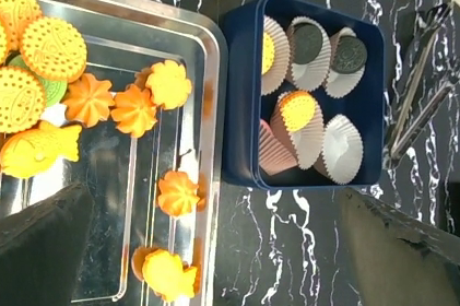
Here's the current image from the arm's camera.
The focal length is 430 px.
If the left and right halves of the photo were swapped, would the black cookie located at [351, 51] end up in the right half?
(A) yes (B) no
B

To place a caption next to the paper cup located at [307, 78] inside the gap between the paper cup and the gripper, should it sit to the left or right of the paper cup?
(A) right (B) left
B

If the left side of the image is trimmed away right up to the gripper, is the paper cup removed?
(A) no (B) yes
A

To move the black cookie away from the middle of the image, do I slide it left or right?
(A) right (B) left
A

